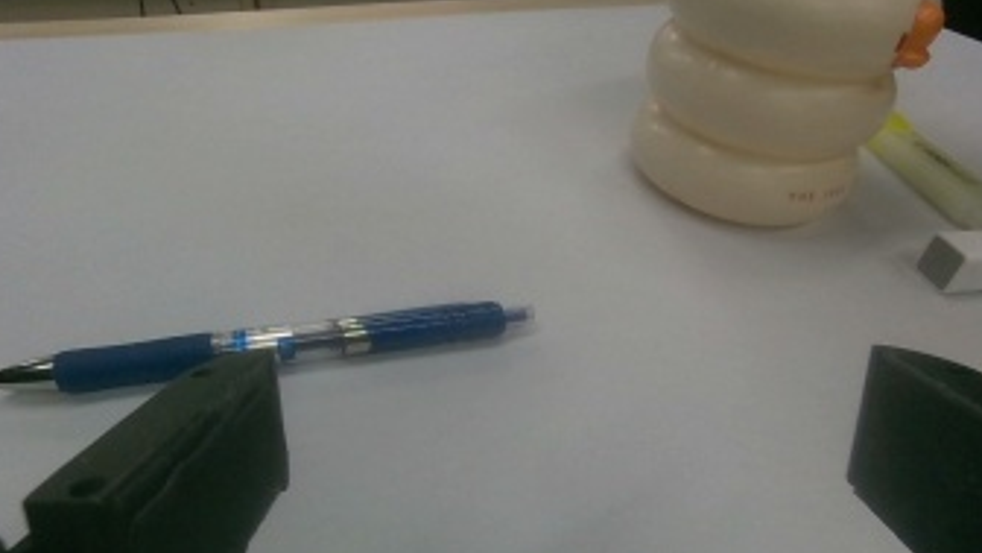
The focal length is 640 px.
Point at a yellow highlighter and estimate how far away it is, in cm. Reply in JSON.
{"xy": [971, 206], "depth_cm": 29.2}
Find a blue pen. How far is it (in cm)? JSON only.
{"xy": [150, 361], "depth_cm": 17.4}
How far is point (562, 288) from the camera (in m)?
0.231
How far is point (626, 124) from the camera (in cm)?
33.9
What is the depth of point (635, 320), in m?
0.223
